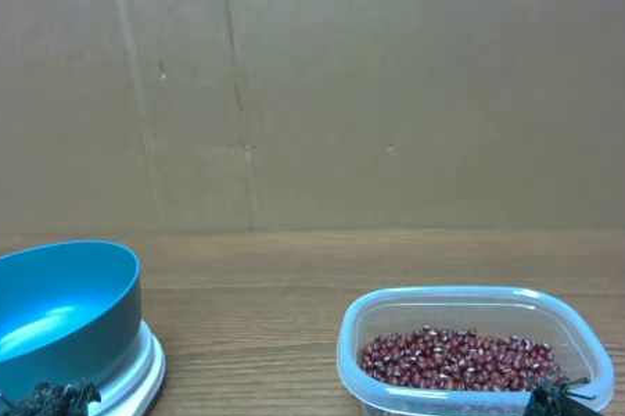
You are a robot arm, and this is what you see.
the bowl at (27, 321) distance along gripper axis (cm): 25
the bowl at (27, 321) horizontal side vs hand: left
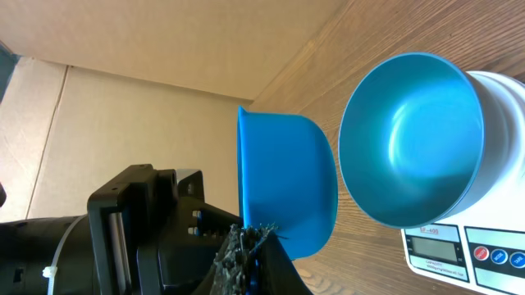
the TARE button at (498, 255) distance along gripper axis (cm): 11
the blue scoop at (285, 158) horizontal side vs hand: right
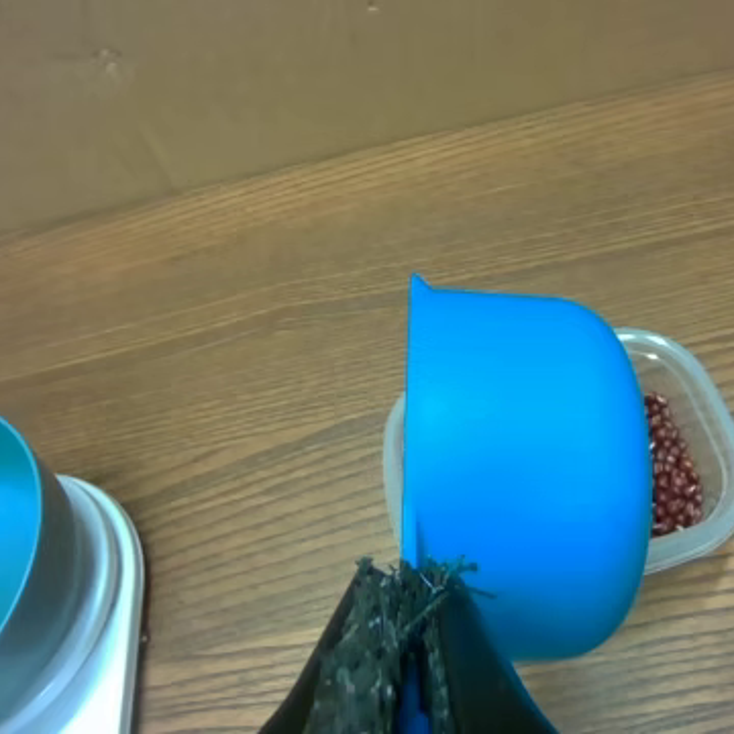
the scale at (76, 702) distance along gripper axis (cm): 15
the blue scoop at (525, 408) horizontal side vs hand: right
